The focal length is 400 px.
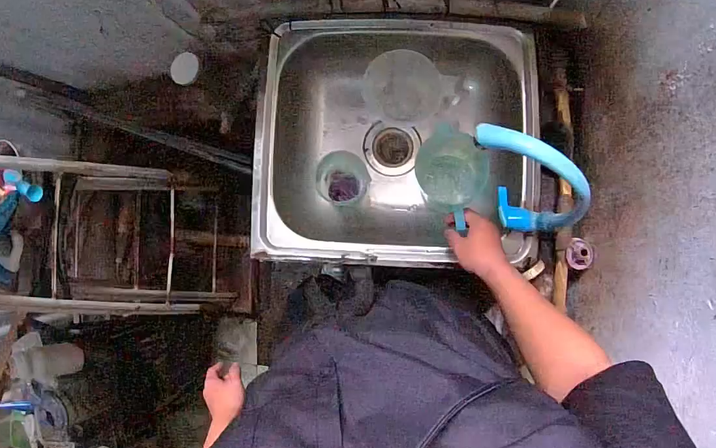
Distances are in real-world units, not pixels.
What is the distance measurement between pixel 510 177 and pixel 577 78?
0.227 metres

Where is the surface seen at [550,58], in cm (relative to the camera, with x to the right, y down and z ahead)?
(34.5, -29.4, 61.6)

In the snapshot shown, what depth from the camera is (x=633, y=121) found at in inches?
17.85

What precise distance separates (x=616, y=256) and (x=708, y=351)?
25.3 cm

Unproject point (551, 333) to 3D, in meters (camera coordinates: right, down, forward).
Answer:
(0.223, 0.126, 0.414)

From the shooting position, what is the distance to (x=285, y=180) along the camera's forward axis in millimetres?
805

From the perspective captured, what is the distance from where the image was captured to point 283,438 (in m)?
0.247

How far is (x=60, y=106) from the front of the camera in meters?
1.057

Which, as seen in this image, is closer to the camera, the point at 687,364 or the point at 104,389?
the point at 687,364

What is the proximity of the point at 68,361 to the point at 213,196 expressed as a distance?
695 mm

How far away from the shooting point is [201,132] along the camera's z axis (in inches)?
46.54

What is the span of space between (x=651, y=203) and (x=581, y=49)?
323 mm

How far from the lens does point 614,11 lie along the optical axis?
1.512 feet

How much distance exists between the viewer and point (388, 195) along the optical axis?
0.777 metres

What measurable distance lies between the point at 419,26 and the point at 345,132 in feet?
0.829

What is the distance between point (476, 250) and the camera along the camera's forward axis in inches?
21.89

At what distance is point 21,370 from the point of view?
30.00 inches

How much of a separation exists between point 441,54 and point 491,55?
0.096 metres

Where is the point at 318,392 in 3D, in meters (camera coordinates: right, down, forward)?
(-0.029, 0.128, 0.285)
